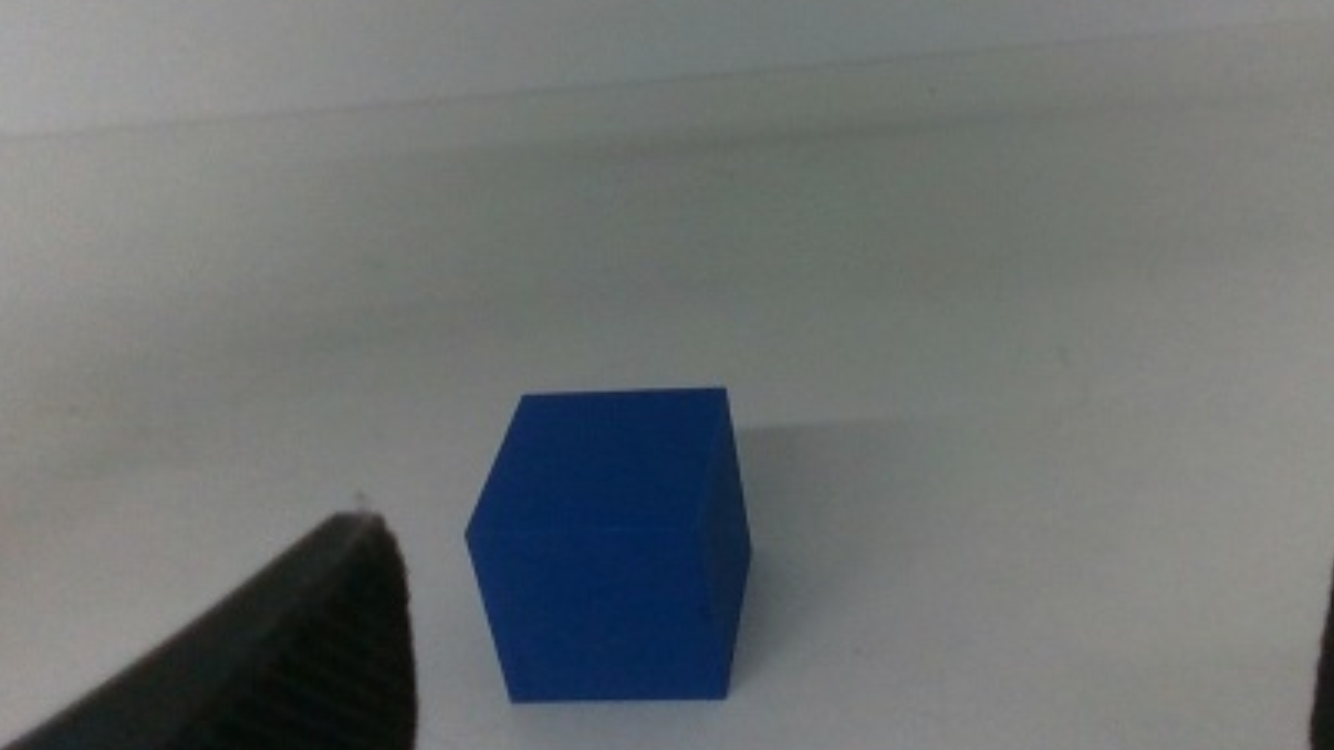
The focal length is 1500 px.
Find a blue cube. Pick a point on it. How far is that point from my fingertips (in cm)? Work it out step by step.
Where the fingertips would meet: pixel (857, 641), depth ~ 11.9 cm
Blue cube: pixel (605, 525), depth ~ 30.8 cm
Forward = object depth - fingertip depth = 30.8 - 11.9 = 18.9 cm
Right of the fingertips ~ -4.0 cm
Down from the fingertips ~ 2.7 cm
Total distance = sqrt(forward**2 + right**2 + down**2) = sqrt(18.9**2 + (-4.0)**2 + 2.7**2) = 19.5 cm
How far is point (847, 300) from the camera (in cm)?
47.6
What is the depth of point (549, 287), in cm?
50.3
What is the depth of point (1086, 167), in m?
0.538
